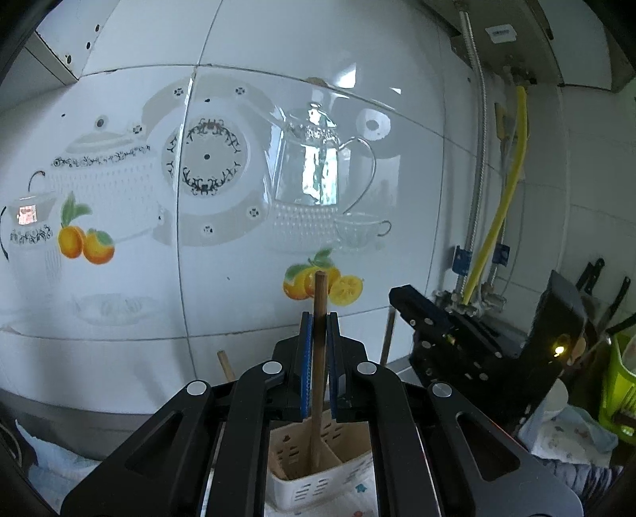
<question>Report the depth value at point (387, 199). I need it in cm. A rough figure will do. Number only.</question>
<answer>27</answer>
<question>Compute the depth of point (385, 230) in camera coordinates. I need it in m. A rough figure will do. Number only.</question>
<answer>0.28</answer>
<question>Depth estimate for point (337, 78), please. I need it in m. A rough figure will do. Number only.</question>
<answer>0.20</answer>
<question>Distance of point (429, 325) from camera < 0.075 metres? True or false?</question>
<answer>False</answer>
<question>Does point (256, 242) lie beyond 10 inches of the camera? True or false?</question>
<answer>False</answer>
